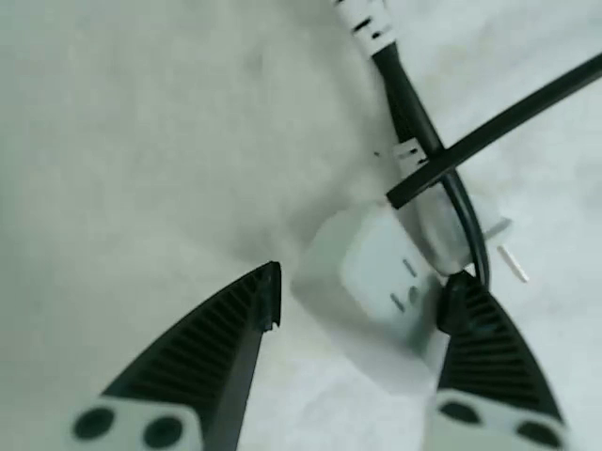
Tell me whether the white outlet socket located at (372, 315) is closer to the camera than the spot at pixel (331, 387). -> yep
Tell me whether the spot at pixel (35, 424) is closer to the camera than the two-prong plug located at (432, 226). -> nope
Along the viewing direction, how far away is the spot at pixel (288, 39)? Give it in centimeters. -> Close to 9.7cm.
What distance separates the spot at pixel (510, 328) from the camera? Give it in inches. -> That's 3.8in.
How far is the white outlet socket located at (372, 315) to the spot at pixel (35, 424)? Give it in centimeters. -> I'd say 11.6cm.
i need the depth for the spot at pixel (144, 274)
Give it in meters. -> Maybe 0.117m.
